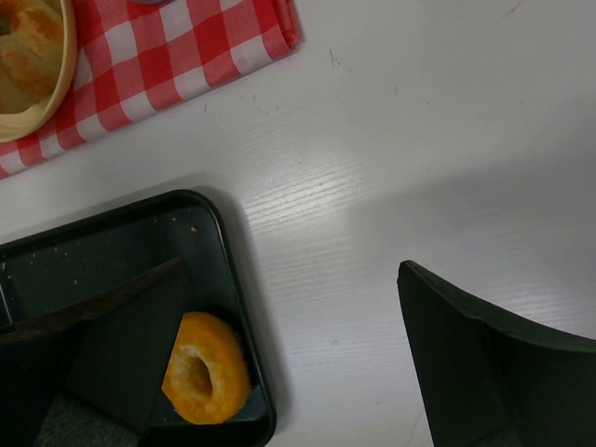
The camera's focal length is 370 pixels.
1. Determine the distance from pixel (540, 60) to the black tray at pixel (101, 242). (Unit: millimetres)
~403 mm
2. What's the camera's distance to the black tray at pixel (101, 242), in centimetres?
~36.6 cm
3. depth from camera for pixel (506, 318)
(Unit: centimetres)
~8.7 cm
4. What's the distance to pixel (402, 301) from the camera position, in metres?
~0.143 m
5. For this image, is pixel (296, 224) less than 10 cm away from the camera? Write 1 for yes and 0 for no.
0
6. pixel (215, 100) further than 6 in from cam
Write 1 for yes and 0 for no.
1
